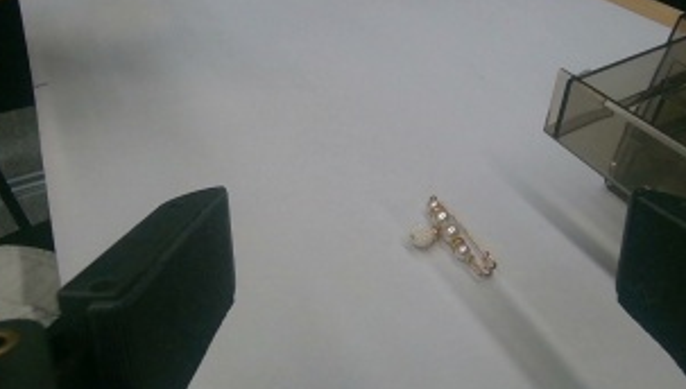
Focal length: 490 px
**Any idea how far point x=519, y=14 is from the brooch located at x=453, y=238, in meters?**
0.297 meters

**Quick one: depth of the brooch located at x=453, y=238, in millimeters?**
245 millimeters

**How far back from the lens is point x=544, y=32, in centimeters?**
41.8 centimeters

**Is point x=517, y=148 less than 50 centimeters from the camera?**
Yes

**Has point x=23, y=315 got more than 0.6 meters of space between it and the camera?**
No

